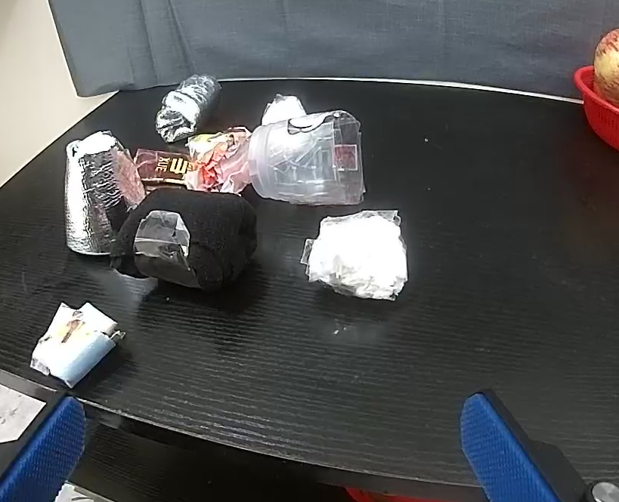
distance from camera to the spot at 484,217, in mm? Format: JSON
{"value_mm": 336}
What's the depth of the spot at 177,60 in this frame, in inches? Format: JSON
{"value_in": 23.9}
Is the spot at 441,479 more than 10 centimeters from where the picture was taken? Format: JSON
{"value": true}
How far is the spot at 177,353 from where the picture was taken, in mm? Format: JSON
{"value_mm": 256}
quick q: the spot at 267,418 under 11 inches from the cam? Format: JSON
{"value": true}
